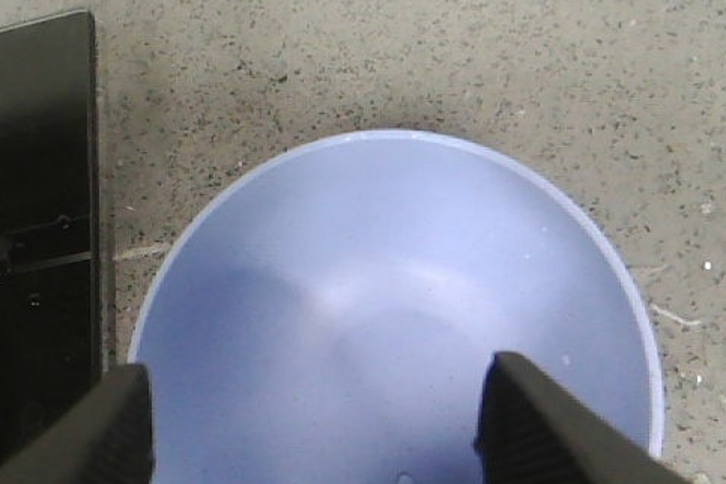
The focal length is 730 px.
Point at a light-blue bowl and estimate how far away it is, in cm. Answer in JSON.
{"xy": [326, 316], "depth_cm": 28.1}
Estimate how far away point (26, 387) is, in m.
0.302
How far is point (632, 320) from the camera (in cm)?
19.7
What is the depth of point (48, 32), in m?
0.367
